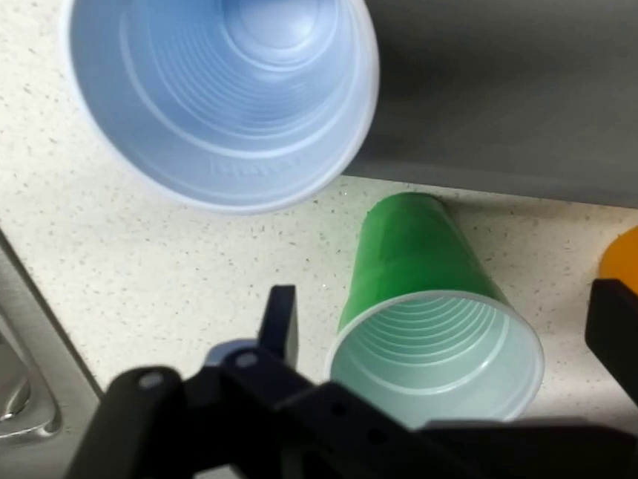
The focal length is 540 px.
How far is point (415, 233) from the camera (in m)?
0.26
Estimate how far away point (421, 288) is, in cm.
21.0
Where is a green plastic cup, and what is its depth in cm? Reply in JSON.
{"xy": [436, 353], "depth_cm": 28.6}
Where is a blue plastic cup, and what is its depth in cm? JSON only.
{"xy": [225, 67], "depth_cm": 24.5}
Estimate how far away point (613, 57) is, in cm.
26.9
